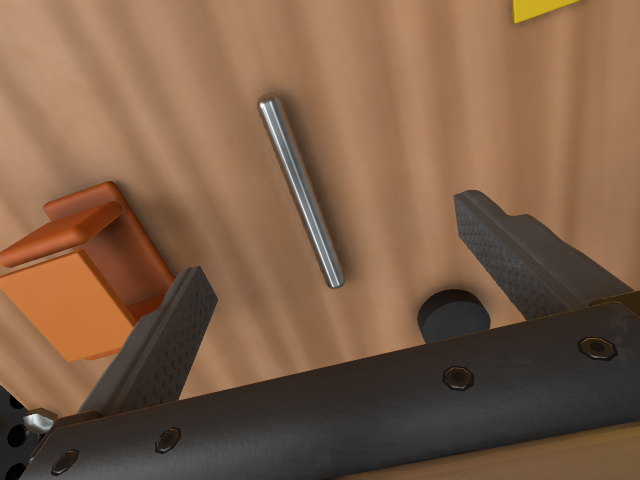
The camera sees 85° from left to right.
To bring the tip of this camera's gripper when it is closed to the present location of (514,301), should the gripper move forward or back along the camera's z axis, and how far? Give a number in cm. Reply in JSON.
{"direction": "back", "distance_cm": 4.6}

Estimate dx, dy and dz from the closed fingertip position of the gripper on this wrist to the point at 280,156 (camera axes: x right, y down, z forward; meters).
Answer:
(-0.025, -0.051, 0.042)

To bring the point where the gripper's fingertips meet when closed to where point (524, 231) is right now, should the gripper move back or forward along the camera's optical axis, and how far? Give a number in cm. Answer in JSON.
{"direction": "back", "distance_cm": 4.9}

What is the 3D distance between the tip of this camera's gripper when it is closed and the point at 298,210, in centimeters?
6.5

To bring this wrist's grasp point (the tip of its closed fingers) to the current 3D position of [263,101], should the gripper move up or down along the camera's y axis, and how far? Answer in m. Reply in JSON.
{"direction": "up", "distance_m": 0.076}

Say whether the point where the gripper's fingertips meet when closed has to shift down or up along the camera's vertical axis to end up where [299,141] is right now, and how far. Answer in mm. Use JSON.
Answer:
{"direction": "up", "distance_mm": 62}

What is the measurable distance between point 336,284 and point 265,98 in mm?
122

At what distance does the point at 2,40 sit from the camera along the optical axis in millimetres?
179

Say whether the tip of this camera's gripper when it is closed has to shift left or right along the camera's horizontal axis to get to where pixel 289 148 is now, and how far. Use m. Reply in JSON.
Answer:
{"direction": "left", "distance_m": 0.020}

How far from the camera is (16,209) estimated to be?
22.2 centimetres

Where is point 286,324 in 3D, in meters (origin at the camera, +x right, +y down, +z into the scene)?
(-0.025, 0.064, 0.267)

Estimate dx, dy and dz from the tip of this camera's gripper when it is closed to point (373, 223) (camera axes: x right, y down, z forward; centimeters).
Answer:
(3.2, -1.5, 7.6)

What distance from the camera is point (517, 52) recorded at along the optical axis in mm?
185

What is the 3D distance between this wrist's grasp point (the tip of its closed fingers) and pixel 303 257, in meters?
0.09

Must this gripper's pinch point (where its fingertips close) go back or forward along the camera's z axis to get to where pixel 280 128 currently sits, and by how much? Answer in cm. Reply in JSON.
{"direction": "forward", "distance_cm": 3.5}

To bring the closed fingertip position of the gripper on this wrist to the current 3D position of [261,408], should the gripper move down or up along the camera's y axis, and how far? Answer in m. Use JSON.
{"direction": "down", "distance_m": 0.025}

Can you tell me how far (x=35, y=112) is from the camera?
0.20 m

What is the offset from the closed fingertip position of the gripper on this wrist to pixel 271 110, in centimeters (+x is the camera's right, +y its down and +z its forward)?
(-2.8, -7.2, 3.0)
